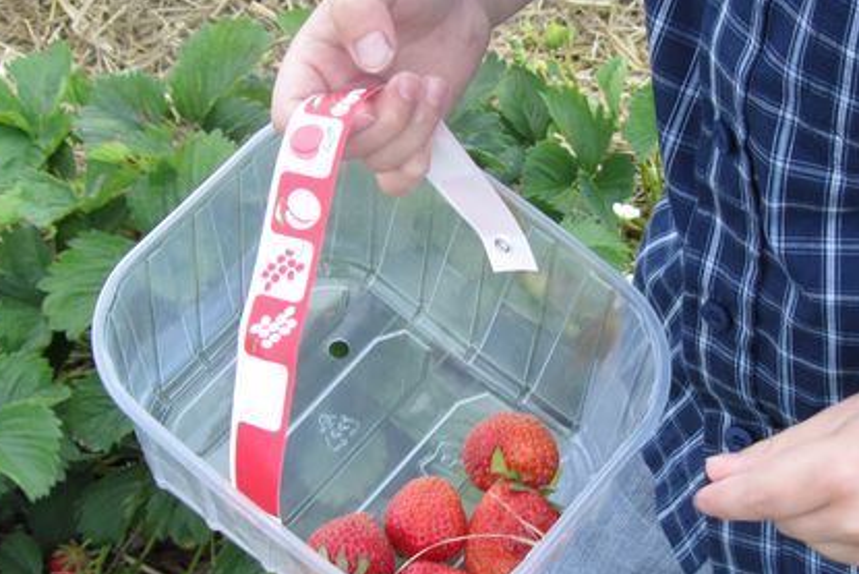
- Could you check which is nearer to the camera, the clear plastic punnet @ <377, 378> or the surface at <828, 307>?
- the surface at <828, 307>
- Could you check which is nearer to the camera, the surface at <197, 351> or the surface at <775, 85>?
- the surface at <775, 85>
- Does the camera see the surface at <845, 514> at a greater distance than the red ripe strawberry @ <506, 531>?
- nope
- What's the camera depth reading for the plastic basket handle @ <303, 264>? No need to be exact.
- 29 inches
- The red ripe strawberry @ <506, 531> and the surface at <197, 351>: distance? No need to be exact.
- 6 inches
